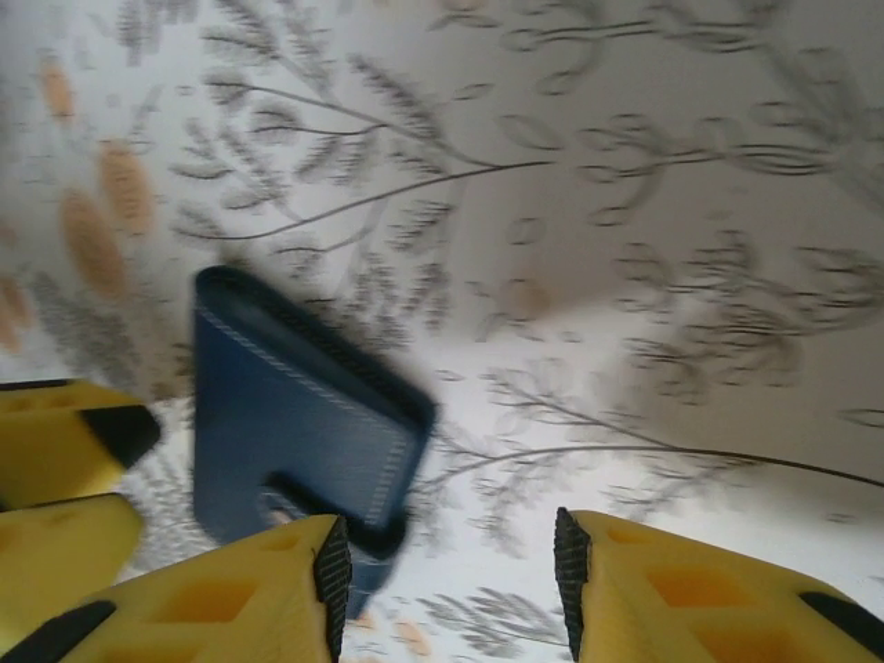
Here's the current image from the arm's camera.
Query: Checking: how far is the card holder near (311,428) from my camera right now, in cm? Digits only.
Result: 14
Query: Left of the end effector or right of it, where's the card holder near (311,428)?
Result: left
